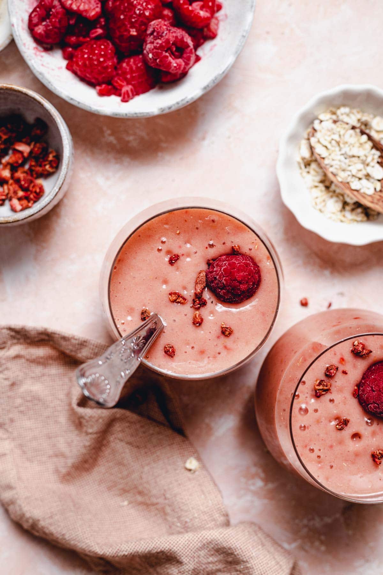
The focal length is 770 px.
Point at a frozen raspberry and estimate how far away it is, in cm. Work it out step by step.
Position in the image: (168, 48)
Opposite edges: (147, 27), (189, 68)
Apparent size = √((189 - 147)² + (68 - 27)²) = 59 px
Real size ≈ 2.6 cm
Depth = focal length × real size / apparent size = 770 × 2.6 / 59 = 33.9 cm
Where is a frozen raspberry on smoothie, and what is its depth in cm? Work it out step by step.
Position in the image: (234, 278)
Opposite edges: (206, 279), (260, 276)
Apparent size = √((260 - 206)² + (279 - 276)²) = 54 px
Real size ≈ 2.2 cm
Depth = focal length × real size / apparent size = 770 × 2.2 / 54 = 31.4 cm
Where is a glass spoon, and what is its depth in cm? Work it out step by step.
Position in the image: (117, 364)
Opposite edges: (87, 397), (160, 317)
Apparent size = √((160 - 87)² + (397 - 317)²) = 108 px
Real size ≈ 4.2 cm
Depth = focal length × real size / apparent size = 770 × 4.2 / 108 = 29.9 cm
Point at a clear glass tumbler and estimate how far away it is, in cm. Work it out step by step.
Position in the image: (158, 275)
Opposite edges: (139, 213), (243, 363)
Apparent size = √((243 - 139)² + (363 - 213)²) = 183 px
Real size ≈ 7.6 cm
Depth = focal length × real size / apparent size = 770 × 7.6 / 183 = 32.0 cm
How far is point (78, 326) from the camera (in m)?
0.37
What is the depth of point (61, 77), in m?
0.35
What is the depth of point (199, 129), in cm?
37.4
